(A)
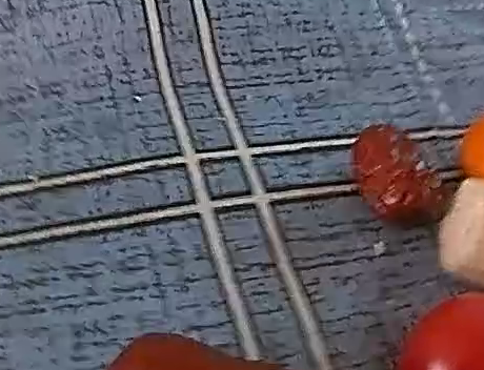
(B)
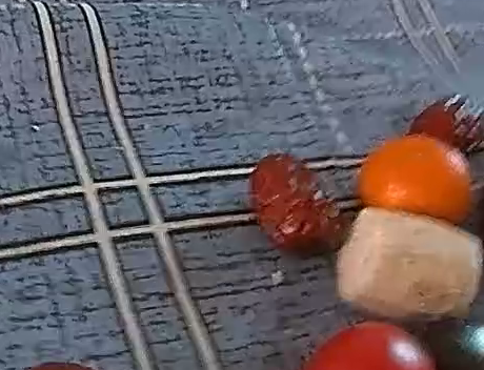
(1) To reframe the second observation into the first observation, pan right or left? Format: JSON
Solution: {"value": "left"}
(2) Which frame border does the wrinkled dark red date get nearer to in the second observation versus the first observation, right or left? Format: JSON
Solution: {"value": "left"}
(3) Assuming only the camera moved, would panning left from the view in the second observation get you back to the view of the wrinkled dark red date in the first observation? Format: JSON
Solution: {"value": "yes"}
